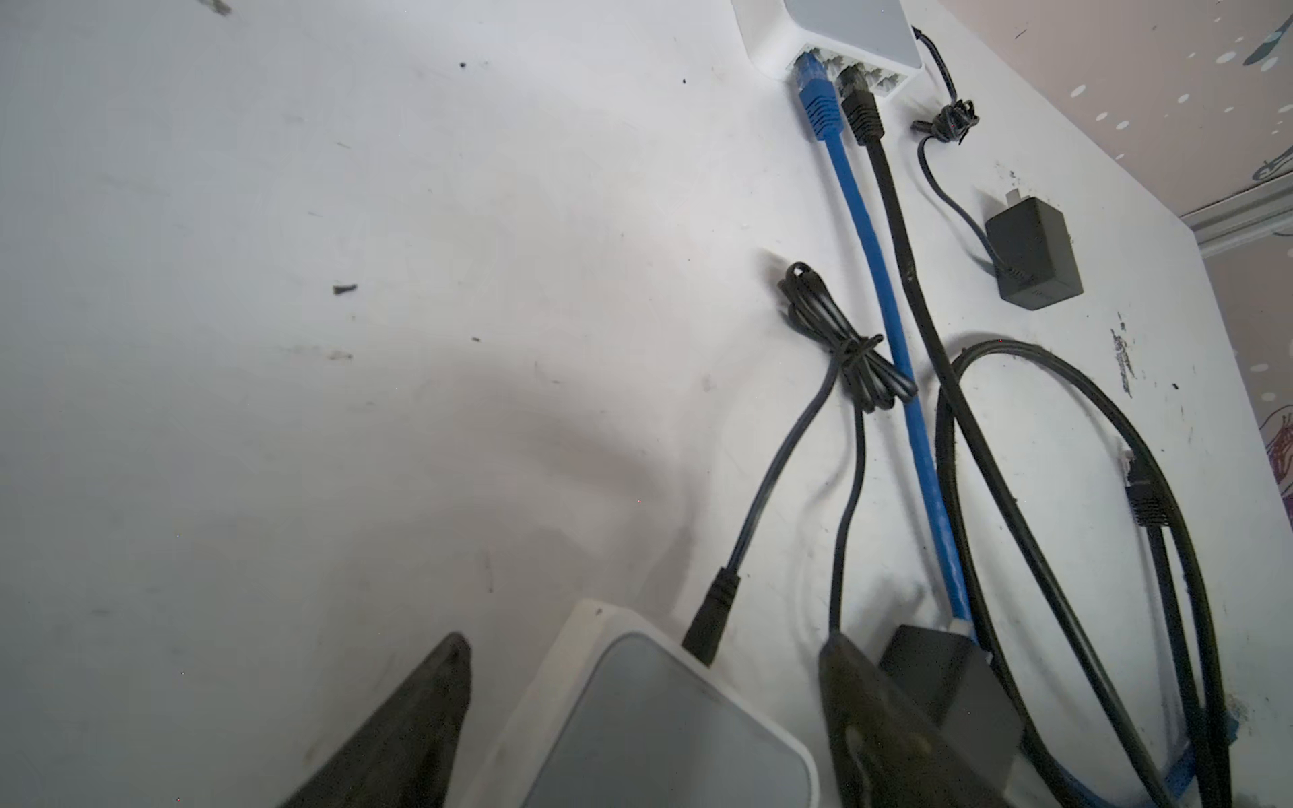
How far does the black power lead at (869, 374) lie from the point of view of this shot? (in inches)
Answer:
6.6 inches
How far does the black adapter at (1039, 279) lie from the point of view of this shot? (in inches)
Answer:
9.4 inches
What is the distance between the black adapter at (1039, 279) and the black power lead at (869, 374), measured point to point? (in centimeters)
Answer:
15.2 centimeters
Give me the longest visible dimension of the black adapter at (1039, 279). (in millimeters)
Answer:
57 millimeters
